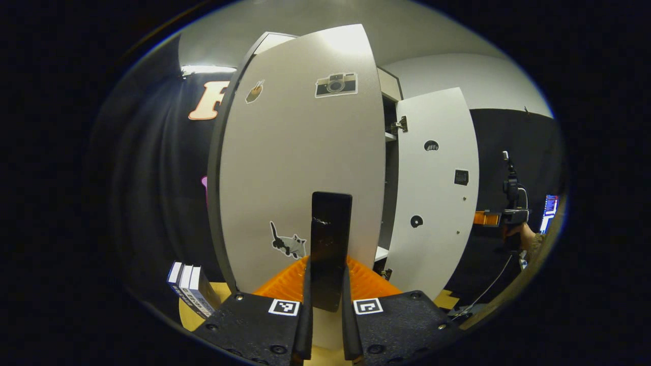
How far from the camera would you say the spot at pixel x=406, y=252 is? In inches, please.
The camera is 17 inches from the spot at pixel x=406, y=252.
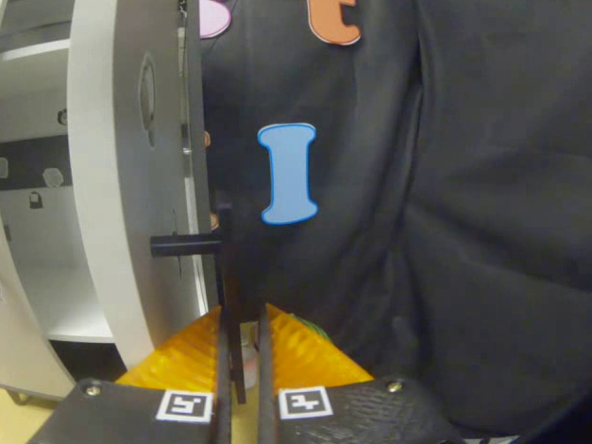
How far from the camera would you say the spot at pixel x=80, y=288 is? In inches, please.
The camera is 19 inches from the spot at pixel x=80, y=288.
